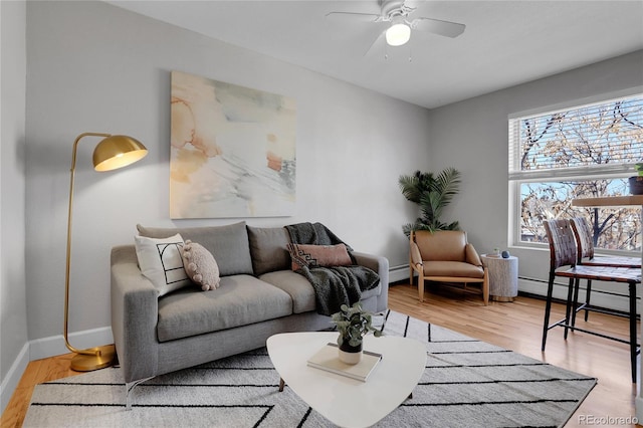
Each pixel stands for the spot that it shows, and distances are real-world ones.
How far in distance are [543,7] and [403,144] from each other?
92.7 inches

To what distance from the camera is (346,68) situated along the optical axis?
11.9 feet

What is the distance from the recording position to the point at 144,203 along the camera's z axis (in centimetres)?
264

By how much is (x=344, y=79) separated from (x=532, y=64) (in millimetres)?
2019

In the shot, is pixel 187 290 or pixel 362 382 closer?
pixel 362 382

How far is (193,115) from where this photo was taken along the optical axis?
283 cm

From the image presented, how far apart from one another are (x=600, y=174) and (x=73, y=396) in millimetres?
4862

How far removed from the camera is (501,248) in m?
4.23

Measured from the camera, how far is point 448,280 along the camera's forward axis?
368cm

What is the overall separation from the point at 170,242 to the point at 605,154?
4.29m

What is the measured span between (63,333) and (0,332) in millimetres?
660

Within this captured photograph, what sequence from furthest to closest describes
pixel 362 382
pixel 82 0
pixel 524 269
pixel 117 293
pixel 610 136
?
pixel 524 269 > pixel 610 136 > pixel 82 0 > pixel 117 293 > pixel 362 382

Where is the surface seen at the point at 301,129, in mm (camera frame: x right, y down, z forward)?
(-215, -931, 3600)

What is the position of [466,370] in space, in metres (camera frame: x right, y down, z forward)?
(0.95, 1.03, 2.15)

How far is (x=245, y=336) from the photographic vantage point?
2148 mm

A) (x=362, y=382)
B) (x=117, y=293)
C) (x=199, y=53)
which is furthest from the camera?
(x=199, y=53)

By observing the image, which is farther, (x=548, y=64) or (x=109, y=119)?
(x=548, y=64)

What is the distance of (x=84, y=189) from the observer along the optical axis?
2410mm

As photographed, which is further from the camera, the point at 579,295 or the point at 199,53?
the point at 579,295

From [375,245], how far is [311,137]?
1652 mm

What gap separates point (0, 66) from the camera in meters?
1.73

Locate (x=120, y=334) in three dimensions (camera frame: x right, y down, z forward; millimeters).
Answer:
(-1142, 680, 1860)

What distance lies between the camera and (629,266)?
2322mm
